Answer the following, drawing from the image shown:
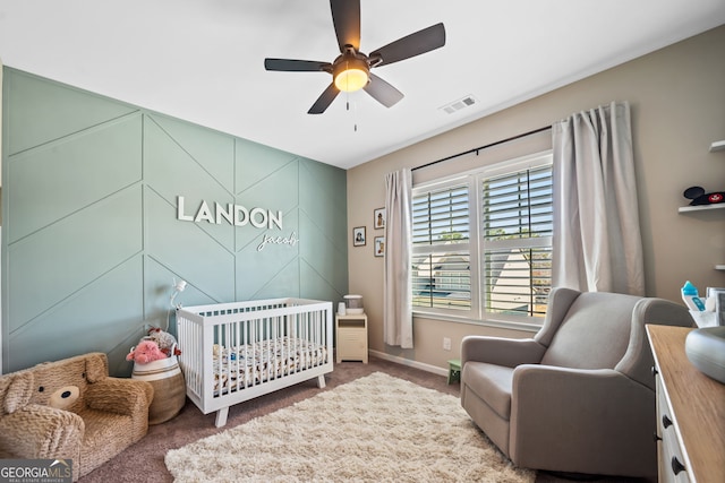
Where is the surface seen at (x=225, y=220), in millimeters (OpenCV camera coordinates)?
(-1369, -216, 3020)

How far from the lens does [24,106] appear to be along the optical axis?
2059mm

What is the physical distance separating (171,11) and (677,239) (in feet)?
10.4

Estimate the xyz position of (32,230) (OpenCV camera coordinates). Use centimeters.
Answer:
(-226, -8, 206)

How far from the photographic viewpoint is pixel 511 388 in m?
1.61

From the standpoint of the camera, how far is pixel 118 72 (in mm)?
2086

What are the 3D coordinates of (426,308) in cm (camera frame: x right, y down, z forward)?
(69, 72, 322)

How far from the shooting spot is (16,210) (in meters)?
2.02

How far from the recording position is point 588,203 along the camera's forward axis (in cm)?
208

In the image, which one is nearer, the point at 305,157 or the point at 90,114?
the point at 90,114

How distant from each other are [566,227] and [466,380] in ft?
4.28

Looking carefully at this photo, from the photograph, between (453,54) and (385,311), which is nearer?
(453,54)

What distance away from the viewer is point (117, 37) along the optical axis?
178 centimetres

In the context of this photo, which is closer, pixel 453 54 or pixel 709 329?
pixel 709 329

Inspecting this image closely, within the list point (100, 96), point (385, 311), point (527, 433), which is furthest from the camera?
point (385, 311)

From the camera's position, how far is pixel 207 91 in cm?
232

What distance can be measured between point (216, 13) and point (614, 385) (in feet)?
9.04

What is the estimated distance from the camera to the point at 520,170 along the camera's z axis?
257 cm

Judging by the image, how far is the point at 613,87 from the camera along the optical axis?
2.08 metres

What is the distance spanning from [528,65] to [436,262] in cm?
185

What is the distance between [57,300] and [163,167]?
125cm

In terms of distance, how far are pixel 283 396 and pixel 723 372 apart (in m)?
2.60

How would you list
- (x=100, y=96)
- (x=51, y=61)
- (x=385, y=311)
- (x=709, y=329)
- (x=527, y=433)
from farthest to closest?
1. (x=385, y=311)
2. (x=100, y=96)
3. (x=51, y=61)
4. (x=527, y=433)
5. (x=709, y=329)
